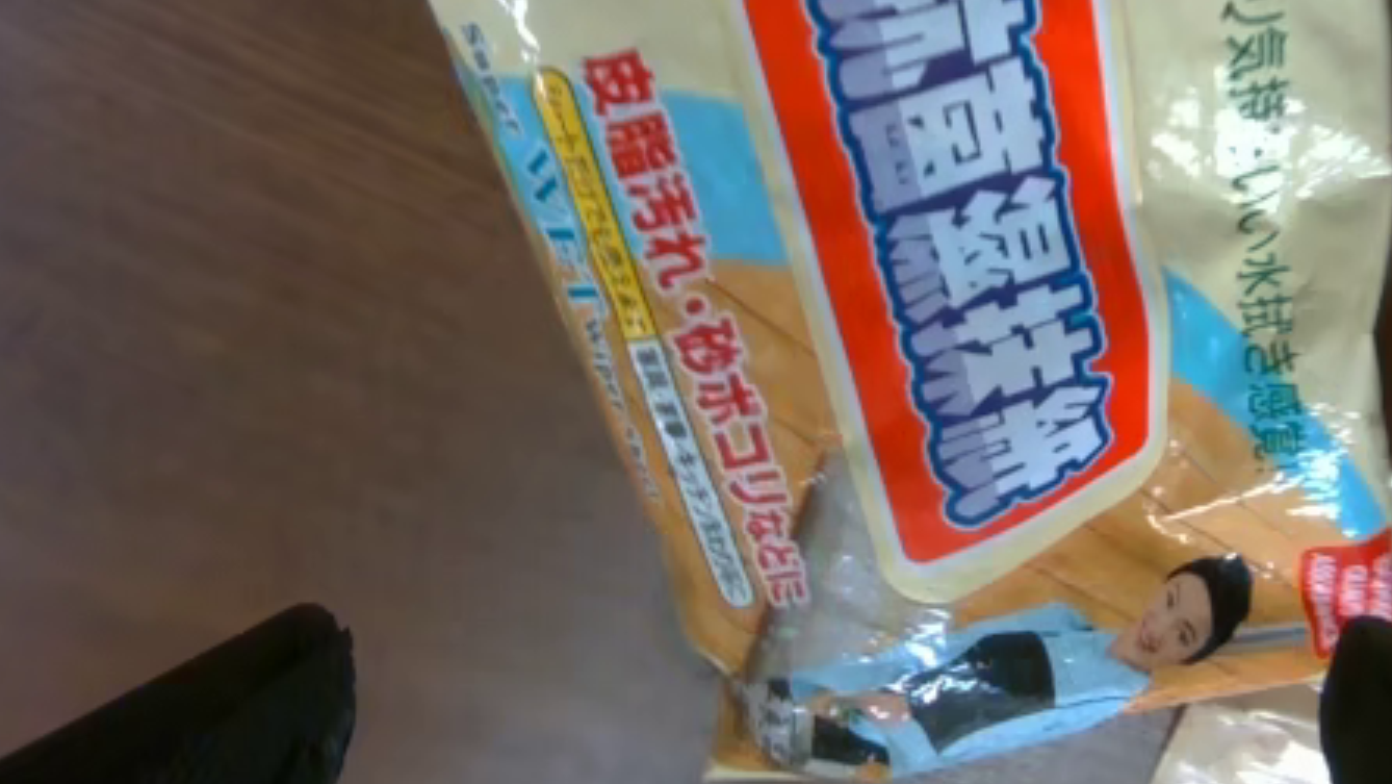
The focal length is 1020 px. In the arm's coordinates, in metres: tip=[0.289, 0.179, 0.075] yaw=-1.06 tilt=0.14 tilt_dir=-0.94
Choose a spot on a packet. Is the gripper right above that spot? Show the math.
Packet: pixel (909, 4)
Going straight down, the gripper lands at: (787, 413)
Gap right in the picture ~ 0.016 m
Gap up in the picture ~ 0.053 m
Picture right, in the arm's axes = (cos(yaw), sin(yaw)) = (cos(-1.06), sin(-1.06)) = (0.489, -0.872)
Picture up, in the arm's axes = (-sin(yaw), cos(yaw)) = (0.872, 0.489)
Move = gap right * picture right + gap up * picture up = 0.016 * (0.489, -0.872) + 0.053 * (0.872, 0.489) = (0.054, 0.012) m
New position = tip + move = (0.289, 0.179) + (0.054, 0.012) = (0.343, 0.191) m
Distance to move = sqrt(0.054**2 + 0.012**2) = 0.055 m
Lined up (within 0.02 m)? 0.055 >= 0.02, so no
